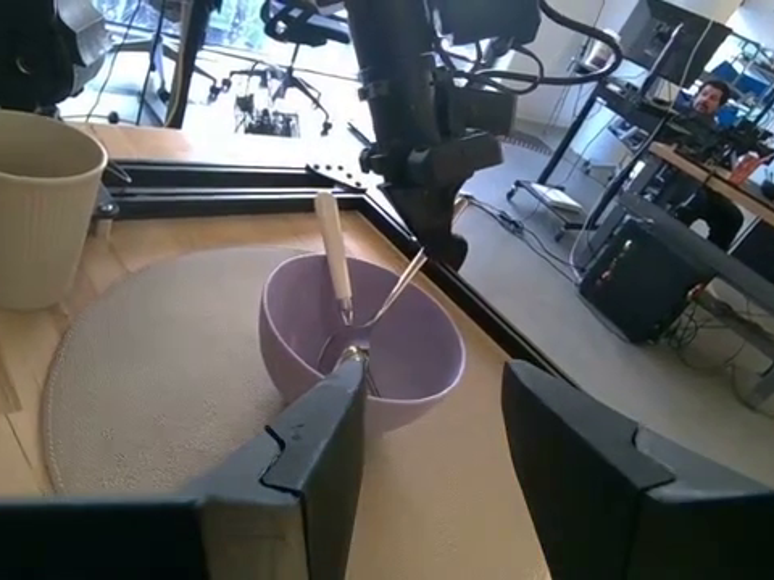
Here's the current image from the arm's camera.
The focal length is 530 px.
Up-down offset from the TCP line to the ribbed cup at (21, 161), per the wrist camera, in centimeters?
up 1.6 centimeters
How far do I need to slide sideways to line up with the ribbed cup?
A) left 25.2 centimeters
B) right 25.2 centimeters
A)
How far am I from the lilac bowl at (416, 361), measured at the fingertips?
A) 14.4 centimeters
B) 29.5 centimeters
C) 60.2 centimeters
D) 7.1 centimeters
B)
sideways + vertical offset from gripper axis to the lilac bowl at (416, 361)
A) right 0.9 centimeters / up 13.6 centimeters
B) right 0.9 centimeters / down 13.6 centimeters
B)
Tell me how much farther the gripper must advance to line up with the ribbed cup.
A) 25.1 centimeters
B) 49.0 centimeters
A)
